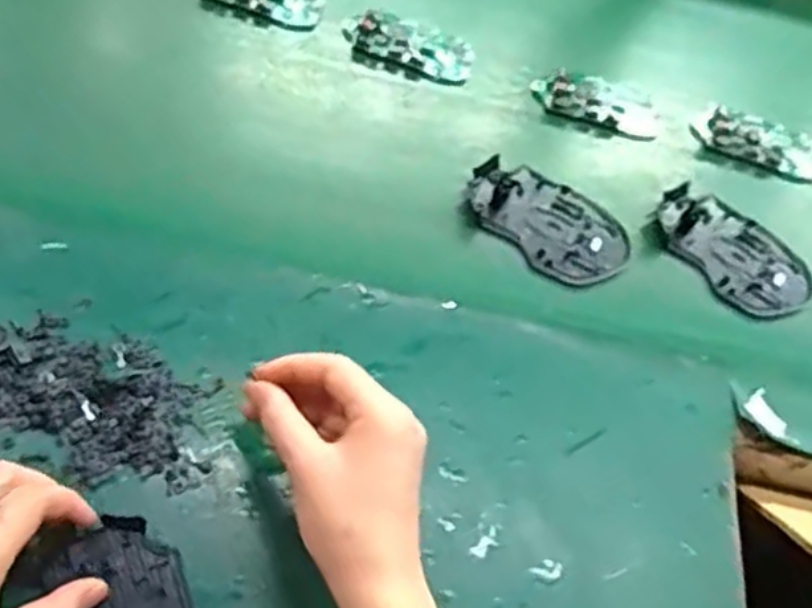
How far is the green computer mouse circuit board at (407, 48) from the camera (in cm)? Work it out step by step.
Opposite edges: (344, 24), (471, 70)
Actual size ≈ 10.2 cm
Size in the image = √((471 − 344)² + (70 − 24)²) = 135 px
Focal length ≈ 870 px
Distance = focal length × actual size / size in the image = 870 × 10.2 / 135 = 65.7 cm
